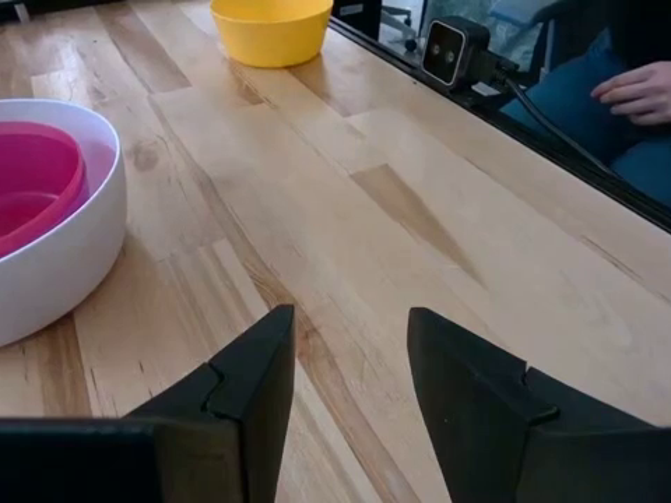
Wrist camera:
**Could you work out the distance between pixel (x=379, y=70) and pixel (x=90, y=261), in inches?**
13.2 in

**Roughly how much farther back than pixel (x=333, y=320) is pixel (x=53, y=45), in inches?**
10.0 in

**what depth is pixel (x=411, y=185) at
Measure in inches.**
12.2 in

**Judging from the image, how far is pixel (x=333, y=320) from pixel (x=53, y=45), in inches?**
18.7 in

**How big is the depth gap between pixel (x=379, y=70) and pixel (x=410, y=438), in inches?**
10.1 in

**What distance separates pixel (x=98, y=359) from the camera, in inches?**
8.0 in

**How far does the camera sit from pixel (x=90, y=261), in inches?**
8.3 in

